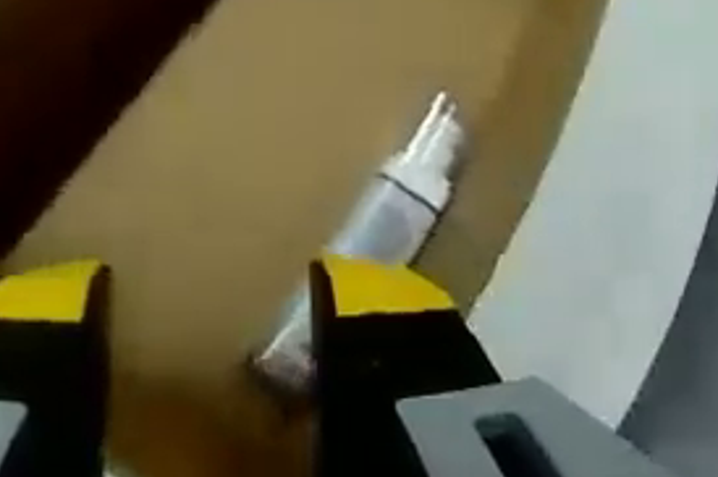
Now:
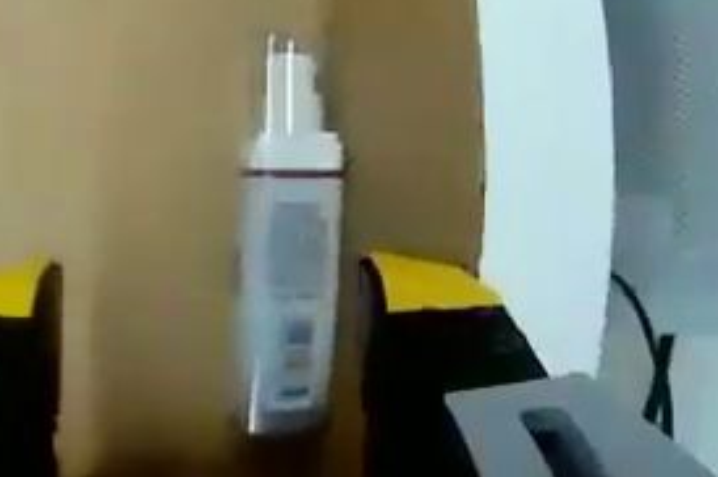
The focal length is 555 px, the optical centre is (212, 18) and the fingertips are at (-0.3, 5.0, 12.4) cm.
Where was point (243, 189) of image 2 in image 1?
[370, 184]
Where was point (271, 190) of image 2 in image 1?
[386, 192]
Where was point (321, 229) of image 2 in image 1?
[403, 238]
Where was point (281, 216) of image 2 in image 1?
[383, 213]
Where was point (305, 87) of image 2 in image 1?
[446, 144]
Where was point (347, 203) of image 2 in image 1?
[431, 233]
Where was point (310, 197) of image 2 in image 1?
[409, 213]
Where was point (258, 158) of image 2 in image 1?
[391, 169]
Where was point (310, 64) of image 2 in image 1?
[458, 132]
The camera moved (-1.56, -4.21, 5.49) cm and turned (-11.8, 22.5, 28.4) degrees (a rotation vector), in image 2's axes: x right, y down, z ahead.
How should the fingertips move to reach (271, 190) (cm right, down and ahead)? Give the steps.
Match in image 1: (386, 192)
Lens distortion: significant, but it mostly cancels in the depth
Without the rotation = (386, 192) rotated by (11.8, -22.5, -28.4) degrees = (198, 26)
Disparity in y = 26 - 190 = -164 px
Pixels from centre = 26 - 18 = 8 px
Depth = (focal length × move down - pixels from centre × move ahead) / disparity = (555 × (-4.21) - 8 × 5.49) / (-164) = (-2336.55 - 43.92) / (-164) = -2380.47 / (-164) = 14.5 cm
Right of the camera ≈ 1.6 cm
Down from the camera ≈ 4.7 cm
Offset = (right, down, depth) - fingertips = (1.6, 4.7, 14.5) - (-0.3, 5.0, 12.4) = (1.9, -0.3, 2.1) cm
Would the fingertips close on that exact spot? no
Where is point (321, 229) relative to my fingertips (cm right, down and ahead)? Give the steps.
Match in image 1: (403, 238)
Lens distortion: significant, but it mostly cancels in the depth
Without the rotation = (403, 238) rotated by (11.8, -22.5, -28.4) degrees = (227, 54)
Disparity in y = 54 - 229 = -175 px
Pixels from centre = 54 - 18 = 36 px
Depth = (focal length × move down - pixels from centre × move ahead) / disparity = (555 × (-4.21) - 36 × 5.49) / (-175) = (-2336.55 - 197.64) / (-175) = -2534.19 / (-175) = 14.5 cm
Right of the camera ≈ 3.0 cm
Down from the camera ≈ 5.9 cm
Offset = (right, down, depth) - fingertips = (3.0, 5.9, 14.5) - (-0.3, 5.0, 12.4) = (3.3, 0.9, 2.1) cm
Would the fingertips close on that exact spot? no
